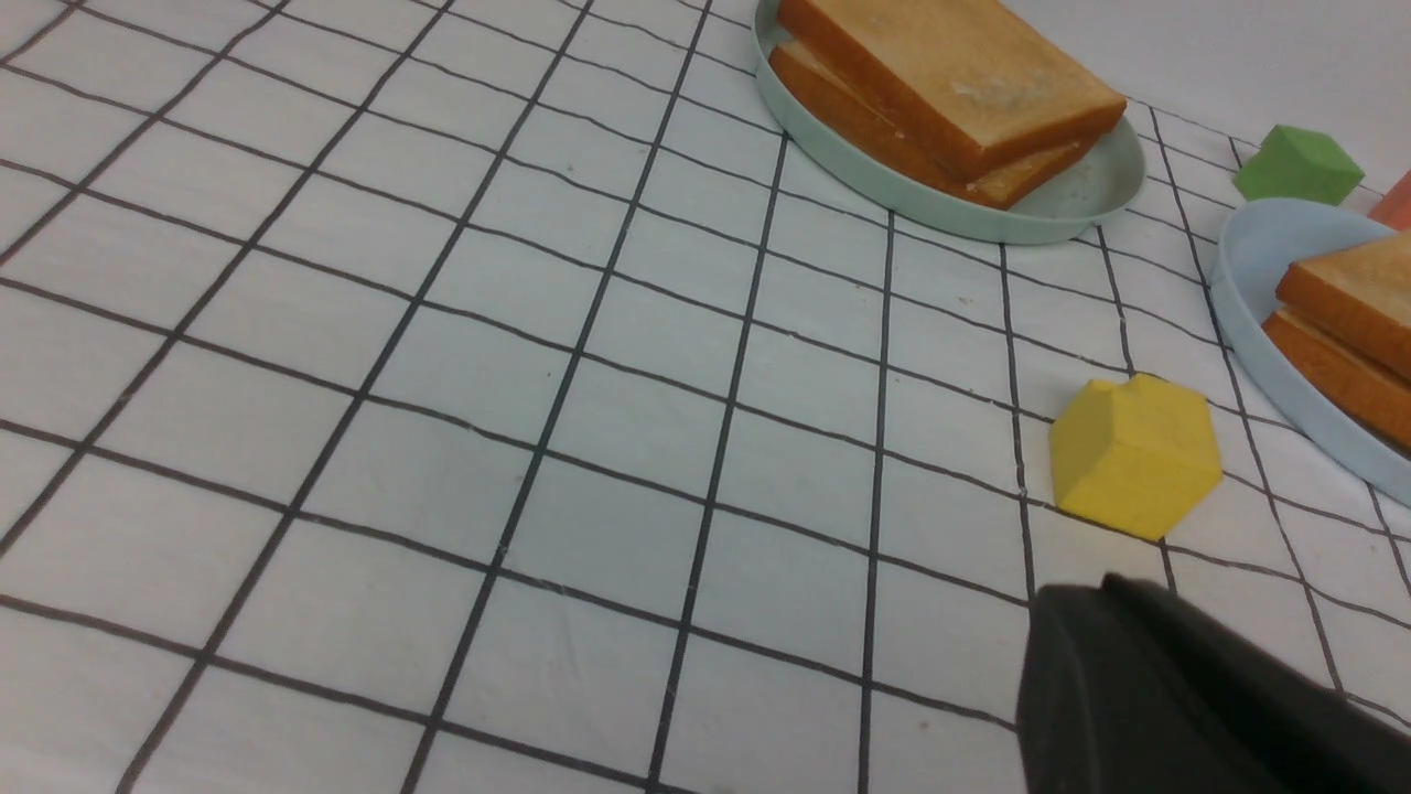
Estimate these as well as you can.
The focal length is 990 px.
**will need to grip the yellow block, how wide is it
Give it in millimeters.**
52 millimetres

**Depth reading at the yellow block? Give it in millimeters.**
289 millimetres

